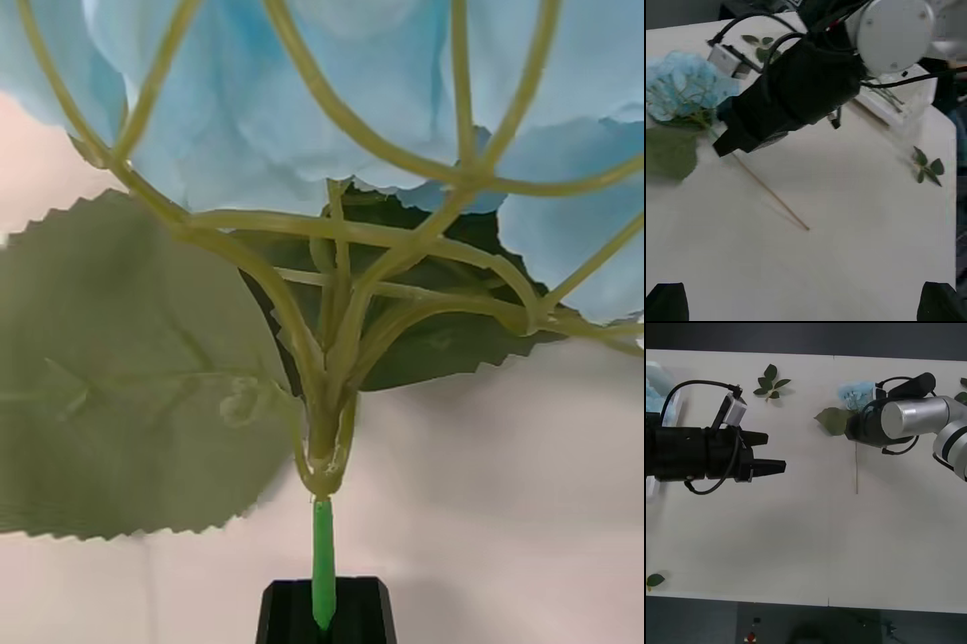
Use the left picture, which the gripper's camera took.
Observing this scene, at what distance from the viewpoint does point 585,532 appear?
103 millimetres

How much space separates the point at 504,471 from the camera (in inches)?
4.28

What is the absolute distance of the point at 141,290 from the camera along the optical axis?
5.04 inches

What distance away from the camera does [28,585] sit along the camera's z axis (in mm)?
156

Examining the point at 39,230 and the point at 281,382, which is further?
the point at 39,230

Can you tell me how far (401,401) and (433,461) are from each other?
14mm

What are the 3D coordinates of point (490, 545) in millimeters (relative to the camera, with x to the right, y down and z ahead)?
(35, 47, 110)

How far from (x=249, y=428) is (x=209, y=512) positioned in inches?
0.98

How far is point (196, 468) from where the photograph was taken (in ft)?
0.418

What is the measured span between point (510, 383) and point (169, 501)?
8.7 cm

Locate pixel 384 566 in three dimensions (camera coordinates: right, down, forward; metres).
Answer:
(0.014, 0.055, 0.118)

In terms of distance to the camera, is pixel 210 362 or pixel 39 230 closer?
pixel 210 362

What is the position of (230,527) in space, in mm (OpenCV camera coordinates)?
(-23, 52, 131)

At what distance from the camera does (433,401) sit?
0.372 ft

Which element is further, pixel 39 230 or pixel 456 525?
pixel 39 230

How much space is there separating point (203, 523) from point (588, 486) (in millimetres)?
89

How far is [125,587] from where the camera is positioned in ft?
0.471

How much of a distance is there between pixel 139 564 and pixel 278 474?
0.174 ft

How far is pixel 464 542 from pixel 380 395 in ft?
0.118

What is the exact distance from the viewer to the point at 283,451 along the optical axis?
122 mm

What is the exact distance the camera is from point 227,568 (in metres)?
0.132
